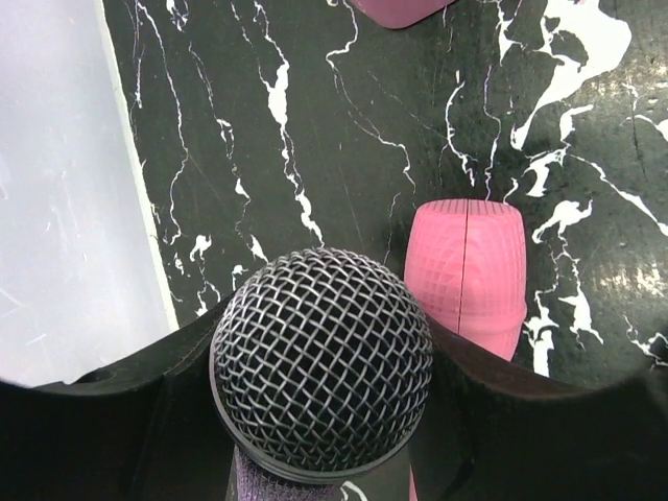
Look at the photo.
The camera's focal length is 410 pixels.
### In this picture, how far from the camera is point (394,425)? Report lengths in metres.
0.089 metres.

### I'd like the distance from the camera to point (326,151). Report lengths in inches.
7.6 inches.

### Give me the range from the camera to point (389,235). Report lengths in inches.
7.4 inches.

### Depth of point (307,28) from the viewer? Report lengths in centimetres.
18.4 centimetres.

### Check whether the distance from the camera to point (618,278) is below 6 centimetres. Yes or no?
No.

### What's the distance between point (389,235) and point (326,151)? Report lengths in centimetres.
5.0 centimetres.

